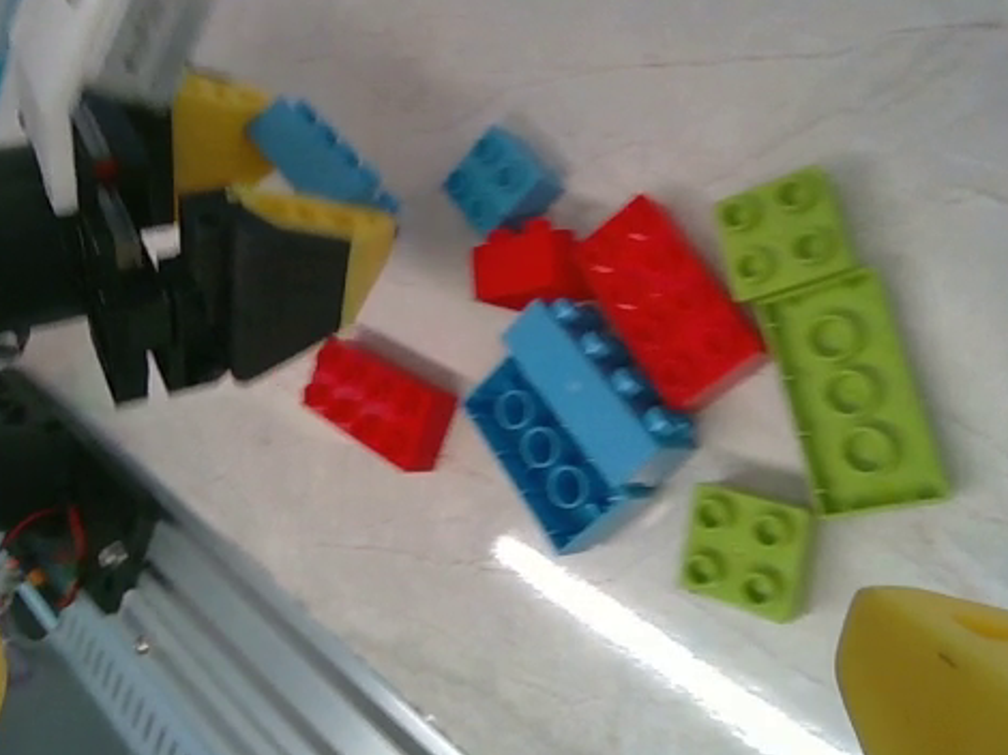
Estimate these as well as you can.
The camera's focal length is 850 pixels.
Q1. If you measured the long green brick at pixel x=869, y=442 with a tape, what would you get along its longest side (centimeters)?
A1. approx. 6.3 centimeters

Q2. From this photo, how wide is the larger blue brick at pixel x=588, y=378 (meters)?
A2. approx. 0.028 meters

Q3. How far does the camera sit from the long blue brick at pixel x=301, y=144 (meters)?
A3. approx. 0.290 meters

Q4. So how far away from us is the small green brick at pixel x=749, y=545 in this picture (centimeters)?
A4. approx. 23.3 centimeters

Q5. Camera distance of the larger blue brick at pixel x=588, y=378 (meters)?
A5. approx. 0.258 meters

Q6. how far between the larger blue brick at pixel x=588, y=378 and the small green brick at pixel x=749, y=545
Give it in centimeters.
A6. approx. 6.5 centimeters

